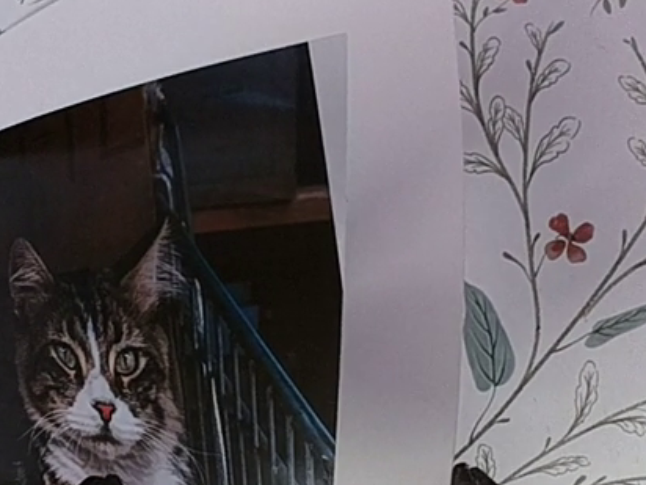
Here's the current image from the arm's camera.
At what distance from the camera does point (358, 204) appear? -> 0.16 m
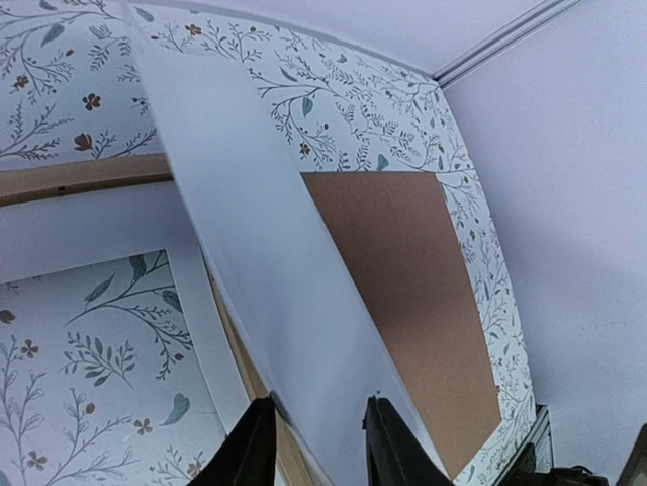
At what distance from the camera does point (83, 336) appear? -> 0.18 m
